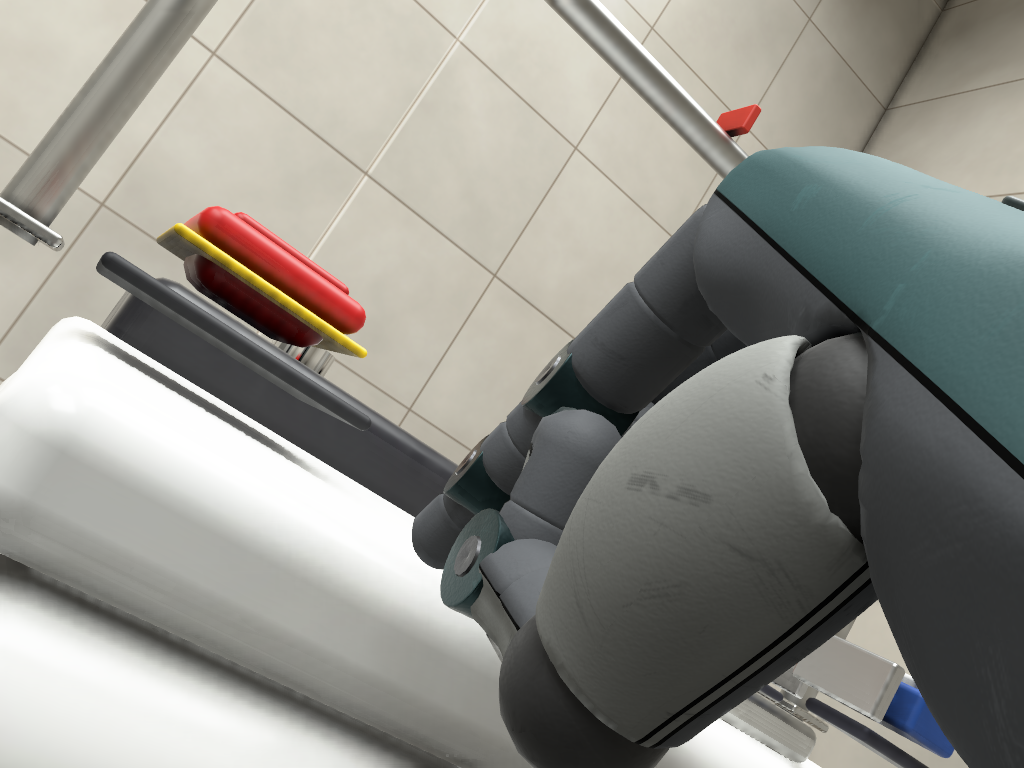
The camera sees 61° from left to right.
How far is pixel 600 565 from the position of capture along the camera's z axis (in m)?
0.092

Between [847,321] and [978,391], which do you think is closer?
[978,391]

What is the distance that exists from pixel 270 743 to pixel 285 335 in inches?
7.60

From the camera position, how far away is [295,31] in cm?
144.6

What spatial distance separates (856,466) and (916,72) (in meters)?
2.279

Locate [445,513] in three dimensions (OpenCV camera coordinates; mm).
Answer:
(-13, 25, 166)

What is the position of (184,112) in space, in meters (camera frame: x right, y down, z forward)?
(-0.517, -0.429, 1.383)

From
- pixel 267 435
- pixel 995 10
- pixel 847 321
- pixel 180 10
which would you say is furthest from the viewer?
pixel 995 10

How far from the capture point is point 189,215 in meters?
1.401

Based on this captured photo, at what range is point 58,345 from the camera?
26.0cm

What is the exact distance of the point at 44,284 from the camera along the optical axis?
1.321 meters

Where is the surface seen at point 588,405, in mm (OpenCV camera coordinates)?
(13, 4, 149)

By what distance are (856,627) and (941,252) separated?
1.414m

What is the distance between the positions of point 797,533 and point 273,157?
148.3 cm

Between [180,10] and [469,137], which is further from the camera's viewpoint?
[469,137]

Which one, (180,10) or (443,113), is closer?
(180,10)

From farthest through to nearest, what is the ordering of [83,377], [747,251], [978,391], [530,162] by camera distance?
[530,162] → [83,377] → [747,251] → [978,391]

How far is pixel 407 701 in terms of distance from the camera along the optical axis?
202 mm

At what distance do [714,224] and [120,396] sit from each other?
12.4 cm

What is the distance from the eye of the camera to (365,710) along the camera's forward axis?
0.201 meters

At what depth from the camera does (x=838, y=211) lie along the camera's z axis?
9.9 centimetres

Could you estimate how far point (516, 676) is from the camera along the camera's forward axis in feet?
0.344

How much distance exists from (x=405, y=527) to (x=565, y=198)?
1.410 metres
